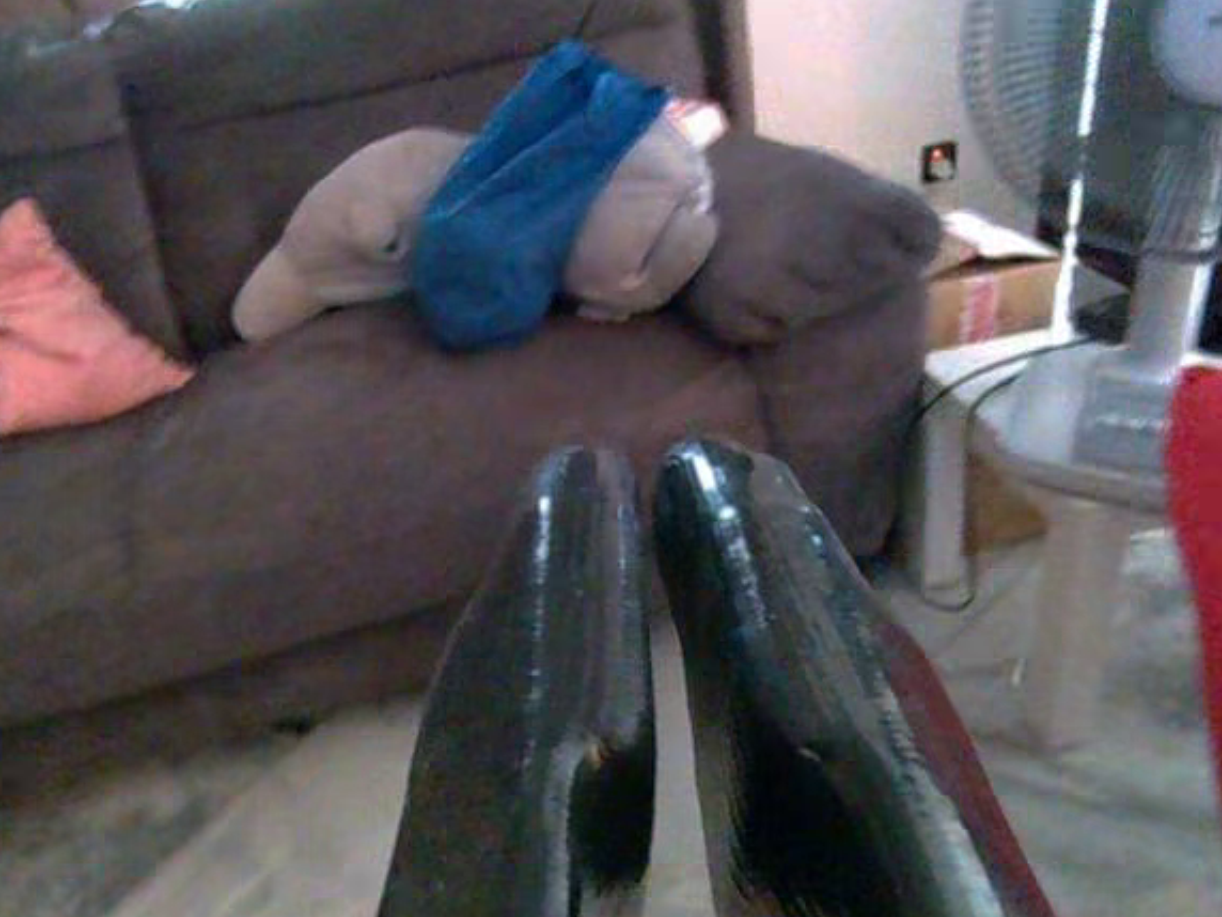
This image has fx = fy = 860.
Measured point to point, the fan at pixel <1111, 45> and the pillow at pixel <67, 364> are 112 cm apart.
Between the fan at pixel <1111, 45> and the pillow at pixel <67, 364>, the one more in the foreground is the fan.
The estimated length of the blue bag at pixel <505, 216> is 38 cm.
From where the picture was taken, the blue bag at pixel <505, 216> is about 96 cm away.
